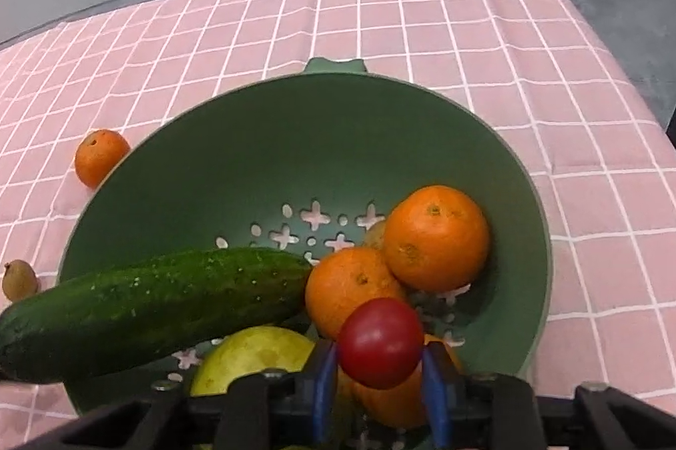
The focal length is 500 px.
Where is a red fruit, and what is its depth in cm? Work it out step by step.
Pixel: (382, 337)
Endpoints: (359, 382), (403, 302)
Span in pixels = √((403 - 359)² + (382 - 302)²) = 91 px
Physical span ≈ 2.7 cm
Depth = focal length · physical span / span in pixels = 500 · 2.7 / 91 = 14.8 cm
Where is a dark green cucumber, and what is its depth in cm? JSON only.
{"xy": [122, 319], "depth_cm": 15.2}
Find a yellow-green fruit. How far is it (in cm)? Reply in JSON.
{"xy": [255, 349], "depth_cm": 17.5}
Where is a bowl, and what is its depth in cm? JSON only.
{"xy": [293, 163], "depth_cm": 26.6}
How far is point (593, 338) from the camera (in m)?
0.228
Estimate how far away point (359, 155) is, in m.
0.260
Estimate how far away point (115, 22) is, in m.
0.495
